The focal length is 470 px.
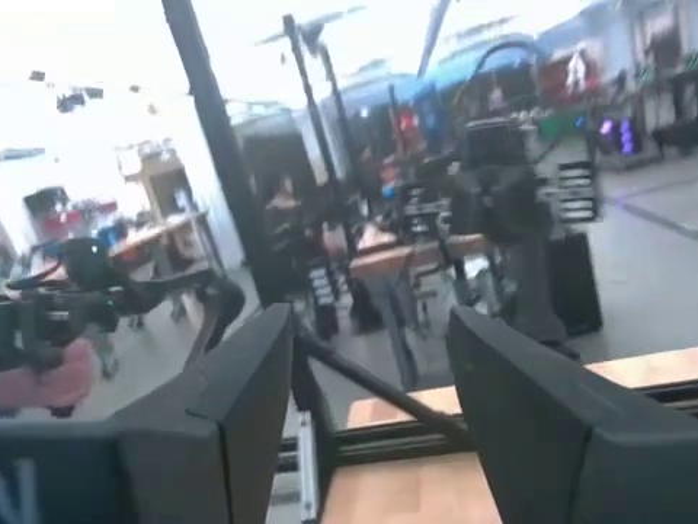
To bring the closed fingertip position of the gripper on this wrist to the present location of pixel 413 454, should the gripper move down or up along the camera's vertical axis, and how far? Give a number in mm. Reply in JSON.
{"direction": "down", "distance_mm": 287}

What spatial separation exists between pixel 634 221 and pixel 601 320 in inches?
57.22

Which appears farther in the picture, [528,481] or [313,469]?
[313,469]

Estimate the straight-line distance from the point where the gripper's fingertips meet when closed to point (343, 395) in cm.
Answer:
67.8

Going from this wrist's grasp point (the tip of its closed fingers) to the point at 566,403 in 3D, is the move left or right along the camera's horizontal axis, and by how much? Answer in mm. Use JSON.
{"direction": "right", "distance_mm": 26}

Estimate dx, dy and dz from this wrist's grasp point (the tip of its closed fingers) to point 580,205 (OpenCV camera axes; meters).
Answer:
(0.211, -0.071, 0.339)

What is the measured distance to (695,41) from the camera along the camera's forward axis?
3.952 m

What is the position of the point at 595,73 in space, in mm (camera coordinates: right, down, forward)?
(2035, -1561, 3986)

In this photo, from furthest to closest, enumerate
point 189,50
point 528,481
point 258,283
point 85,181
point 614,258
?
point 85,181, point 614,258, point 258,283, point 189,50, point 528,481

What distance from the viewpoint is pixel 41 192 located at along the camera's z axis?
3689 mm

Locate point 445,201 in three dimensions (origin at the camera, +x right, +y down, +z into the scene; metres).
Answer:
(0.097, -0.061, 0.480)

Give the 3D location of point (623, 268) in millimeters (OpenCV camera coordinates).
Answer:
(1597, 38, 2824)

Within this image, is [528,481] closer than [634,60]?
Yes

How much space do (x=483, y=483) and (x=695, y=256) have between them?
2742 mm

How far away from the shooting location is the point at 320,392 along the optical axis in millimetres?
750

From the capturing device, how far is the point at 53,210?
3.741m

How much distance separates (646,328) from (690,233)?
3.983 feet

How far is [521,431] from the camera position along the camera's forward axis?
0.075 m

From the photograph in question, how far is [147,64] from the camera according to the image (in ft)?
13.276

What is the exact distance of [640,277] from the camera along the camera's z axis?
2681 millimetres

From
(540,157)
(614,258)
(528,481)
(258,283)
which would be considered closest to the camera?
(528,481)

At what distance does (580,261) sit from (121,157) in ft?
11.962

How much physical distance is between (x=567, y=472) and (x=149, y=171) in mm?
4461

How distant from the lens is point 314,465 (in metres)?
0.708

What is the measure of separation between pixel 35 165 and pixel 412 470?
13.512 feet

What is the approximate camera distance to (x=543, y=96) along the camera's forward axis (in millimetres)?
4020

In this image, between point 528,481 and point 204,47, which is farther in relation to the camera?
point 204,47
